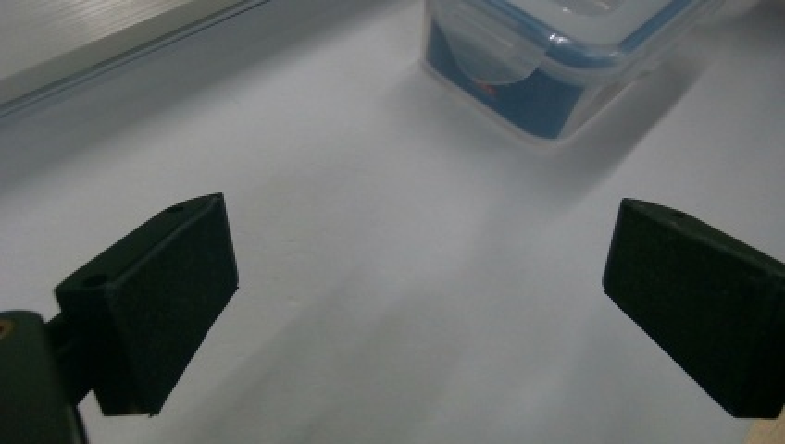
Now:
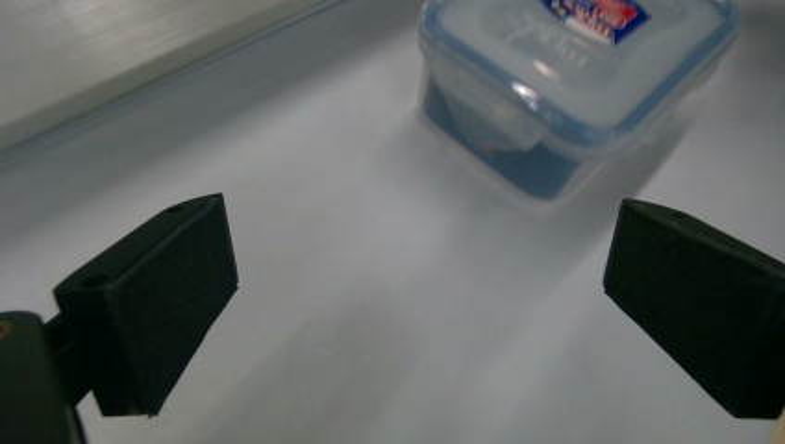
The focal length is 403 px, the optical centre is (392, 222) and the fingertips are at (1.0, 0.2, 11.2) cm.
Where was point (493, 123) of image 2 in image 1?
[492, 53]
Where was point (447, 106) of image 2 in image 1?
[448, 46]
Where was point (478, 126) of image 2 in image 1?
[478, 61]
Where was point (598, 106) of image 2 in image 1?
[596, 28]
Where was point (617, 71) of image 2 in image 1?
out of view
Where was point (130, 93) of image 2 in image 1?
[117, 59]
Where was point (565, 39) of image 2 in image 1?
out of view
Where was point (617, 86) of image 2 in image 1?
[617, 10]
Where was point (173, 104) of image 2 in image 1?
[163, 70]
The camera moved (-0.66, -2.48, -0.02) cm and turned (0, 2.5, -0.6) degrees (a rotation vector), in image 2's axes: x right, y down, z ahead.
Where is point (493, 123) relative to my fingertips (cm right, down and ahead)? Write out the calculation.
Match in image 1: (492, 53)
Lens distortion: small
With the camera's turn undone = (492, 53) rotated by (0, -2.5, 0.6) degrees = (475, 56)
Disparity in y = 56 - 123 = -67 px
Pixels from centre = 56 - 222 = -166 px
Depth = (focal length · move down - pixels from centre · move ahead) / disparity = (403 · (-2.48) - (-166) · (-0.02)) / (-67) = (-999.44 - 3.32) / (-67) = -1002.76 / (-67) = 15.0 cm
Right of the camera = (x - centre x) · depth / focal length = (493 - 392) · 15.0 / 403 = 3.8 cm
Down from the camera = (y - centre y) · depth / focal length = (123 - 222) · 15.0 / 403 = -3.7 cm
From the fingertips = (right, down, depth) - fingertips = (3.8, -3.7, 15.0) - (1.0, 0.2, 11.2) = (2.8, -3.9, 3.8) cm
Between the fingers? no
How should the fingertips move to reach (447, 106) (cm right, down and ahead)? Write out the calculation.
Match in image 1: (448, 46)
Lens distortion: small
With the camera's turn undone = (448, 46) rotated by (0, -2.5, 0.6) degrees = (432, 47)
Disparity in y = 47 - 106 = -59 px
Pixels from centre = 47 - 222 = -175 px
Depth = (focal length · move down - pixels from centre · move ahead) / disparity = (403 · (-2.48) - (-175) · (-0.02)) / (-59) = (-999.44 - 3.5) / (-59) = -1002.94 / (-59) = 17.0 cm
Right of the camera = (x - centre x) · depth / focal length = (447 - 392) · 17.0 / 403 = 2.3 cm
Down from the camera = (y - centre y) · depth / focal length = (106 - 222) · 17.0 / 403 = -4.9 cm
From the fingertips = (right, down, depth) - fingertips = (2.3, -4.9, 17.0) - (1.0, 0.2, 11.2) = (1.3, -5.1, 5.8) cm
Between the fingers? no
